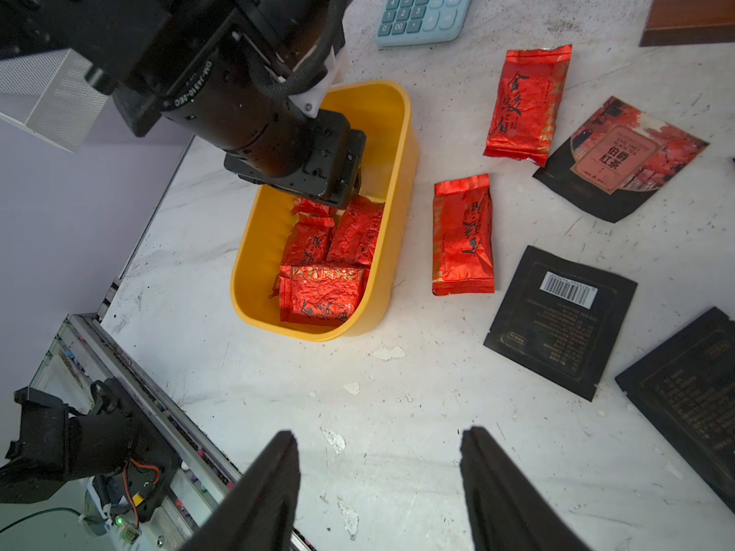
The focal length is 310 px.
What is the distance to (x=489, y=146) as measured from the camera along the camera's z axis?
0.287 metres

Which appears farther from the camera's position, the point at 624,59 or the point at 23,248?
the point at 23,248

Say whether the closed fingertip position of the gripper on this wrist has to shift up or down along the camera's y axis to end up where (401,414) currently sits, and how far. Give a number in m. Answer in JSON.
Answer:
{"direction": "down", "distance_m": 0.065}

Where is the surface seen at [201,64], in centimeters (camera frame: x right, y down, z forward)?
(-8.1, -9.7, 15.2)

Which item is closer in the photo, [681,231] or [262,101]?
[262,101]

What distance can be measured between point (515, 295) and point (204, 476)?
371 mm

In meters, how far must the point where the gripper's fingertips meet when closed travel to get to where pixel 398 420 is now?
0.190

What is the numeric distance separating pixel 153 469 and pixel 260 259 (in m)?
0.262

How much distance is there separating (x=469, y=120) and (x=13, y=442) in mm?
528

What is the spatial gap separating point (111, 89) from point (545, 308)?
0.960 feet

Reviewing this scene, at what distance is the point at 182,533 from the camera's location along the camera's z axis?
341 millimetres

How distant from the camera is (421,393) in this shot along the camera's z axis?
269 millimetres

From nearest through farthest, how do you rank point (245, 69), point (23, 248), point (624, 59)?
point (245, 69)
point (624, 59)
point (23, 248)

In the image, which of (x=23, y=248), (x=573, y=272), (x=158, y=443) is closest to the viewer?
(x=573, y=272)

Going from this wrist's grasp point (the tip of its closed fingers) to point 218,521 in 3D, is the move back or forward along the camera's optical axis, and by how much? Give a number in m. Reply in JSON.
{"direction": "back", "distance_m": 0.038}

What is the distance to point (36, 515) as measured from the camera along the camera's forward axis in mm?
455

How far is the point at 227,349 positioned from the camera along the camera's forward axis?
38.7 cm

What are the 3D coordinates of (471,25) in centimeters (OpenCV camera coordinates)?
(12.3, -27.4, 35.4)

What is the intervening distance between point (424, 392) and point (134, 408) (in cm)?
39.4

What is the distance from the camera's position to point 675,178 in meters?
0.226

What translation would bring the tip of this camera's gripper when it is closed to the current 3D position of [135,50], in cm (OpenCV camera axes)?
(-10.1, -13.7, 3.5)

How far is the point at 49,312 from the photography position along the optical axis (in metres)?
0.566

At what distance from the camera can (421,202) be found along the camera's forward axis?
321 mm

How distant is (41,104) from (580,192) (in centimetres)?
57.8

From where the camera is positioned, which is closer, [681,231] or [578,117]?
[681,231]

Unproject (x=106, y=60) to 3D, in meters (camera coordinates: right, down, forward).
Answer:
(-0.109, -0.083, 0.130)

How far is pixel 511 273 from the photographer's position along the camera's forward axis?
0.262 meters
